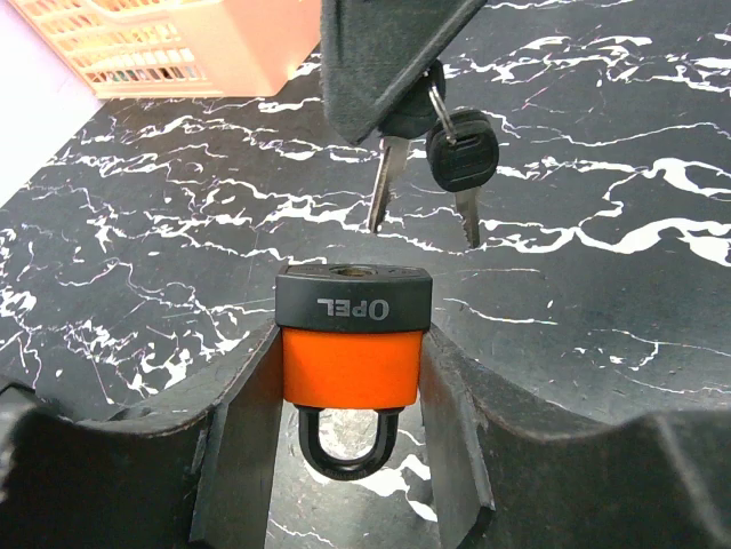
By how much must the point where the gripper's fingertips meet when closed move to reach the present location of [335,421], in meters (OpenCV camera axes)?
(-0.008, 0.049, 0.061)

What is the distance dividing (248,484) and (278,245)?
0.211 m

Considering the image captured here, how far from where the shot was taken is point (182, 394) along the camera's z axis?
8.6cm

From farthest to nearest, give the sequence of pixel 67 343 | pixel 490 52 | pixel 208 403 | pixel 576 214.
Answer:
pixel 490 52 > pixel 67 343 > pixel 576 214 > pixel 208 403

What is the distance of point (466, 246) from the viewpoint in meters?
0.241

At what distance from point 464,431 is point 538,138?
233 millimetres

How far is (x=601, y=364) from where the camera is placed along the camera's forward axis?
0.184m

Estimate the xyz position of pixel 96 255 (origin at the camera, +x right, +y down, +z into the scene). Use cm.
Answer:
(-21.3, -1.8, 36.4)

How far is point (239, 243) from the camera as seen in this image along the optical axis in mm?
309

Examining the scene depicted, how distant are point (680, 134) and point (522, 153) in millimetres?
79

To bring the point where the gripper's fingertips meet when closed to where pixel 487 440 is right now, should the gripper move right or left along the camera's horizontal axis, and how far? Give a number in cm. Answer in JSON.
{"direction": "right", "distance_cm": 2.2}

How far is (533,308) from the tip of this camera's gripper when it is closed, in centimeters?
10.3

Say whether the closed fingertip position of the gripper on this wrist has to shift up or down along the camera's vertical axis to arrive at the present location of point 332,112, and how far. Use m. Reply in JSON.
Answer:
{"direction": "up", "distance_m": 0.064}

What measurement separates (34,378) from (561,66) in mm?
415

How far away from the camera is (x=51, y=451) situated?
0.130ft

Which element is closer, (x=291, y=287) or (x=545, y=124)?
(x=291, y=287)

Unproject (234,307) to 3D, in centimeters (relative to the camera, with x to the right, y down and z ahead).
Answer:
(-7.5, 1.8, 27.6)

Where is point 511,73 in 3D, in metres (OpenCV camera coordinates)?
(0.108, -0.142, 0.311)

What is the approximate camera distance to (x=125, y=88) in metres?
0.526

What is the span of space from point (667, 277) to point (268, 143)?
0.293m

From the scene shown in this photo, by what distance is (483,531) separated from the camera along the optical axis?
2.88 inches

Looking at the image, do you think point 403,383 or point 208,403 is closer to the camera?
point 208,403

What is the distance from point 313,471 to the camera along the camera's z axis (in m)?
0.200

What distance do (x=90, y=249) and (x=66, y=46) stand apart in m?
0.298

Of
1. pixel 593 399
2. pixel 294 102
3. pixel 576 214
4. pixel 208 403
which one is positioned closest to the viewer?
pixel 208 403

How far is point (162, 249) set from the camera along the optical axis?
0.336 m

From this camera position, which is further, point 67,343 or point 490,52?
point 490,52
